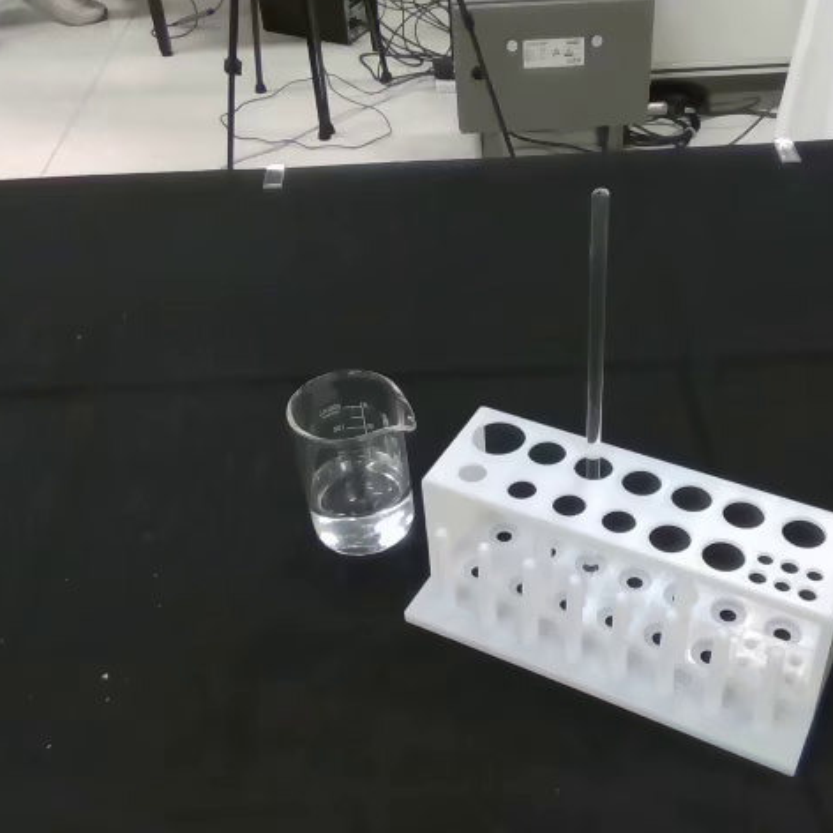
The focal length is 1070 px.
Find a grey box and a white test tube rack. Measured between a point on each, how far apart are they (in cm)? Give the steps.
Grey box: at (555, 53), depth ≈ 245.4 cm
White test tube rack: at (636, 577), depth ≈ 55.8 cm
Gap across the image ≈ 90.0 cm
Depth gap = 245.4 − 55.8 = 189.6 cm
Total distance = √(gap across the image² + depth gap²) = √(90.0² + 189.6²) = 209.9 cm
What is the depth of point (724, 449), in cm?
74.2
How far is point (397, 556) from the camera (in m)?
0.67
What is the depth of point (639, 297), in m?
0.88
